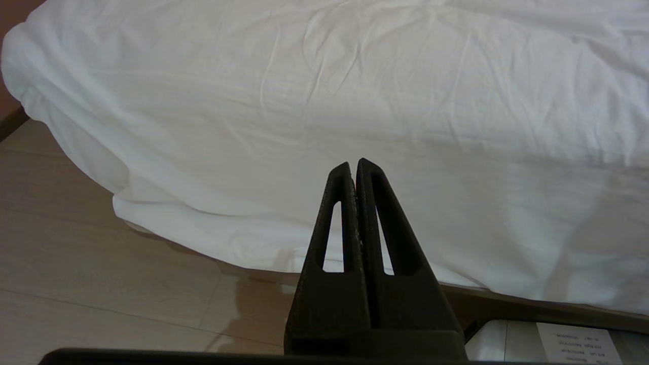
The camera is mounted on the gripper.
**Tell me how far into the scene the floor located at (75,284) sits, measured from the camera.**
Roughly 76.7 cm.

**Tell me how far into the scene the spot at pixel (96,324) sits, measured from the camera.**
Roughly 71.4 cm.

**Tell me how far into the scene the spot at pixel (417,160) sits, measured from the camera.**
Roughly 33.9 cm.

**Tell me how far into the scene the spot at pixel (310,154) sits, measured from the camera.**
Roughly 36.4 cm.

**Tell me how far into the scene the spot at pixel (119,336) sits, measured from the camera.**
Roughly 69.8 cm.

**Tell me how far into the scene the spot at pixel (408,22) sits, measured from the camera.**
Roughly 36.0 cm.

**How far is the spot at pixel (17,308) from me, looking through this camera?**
Roughly 73.6 cm.

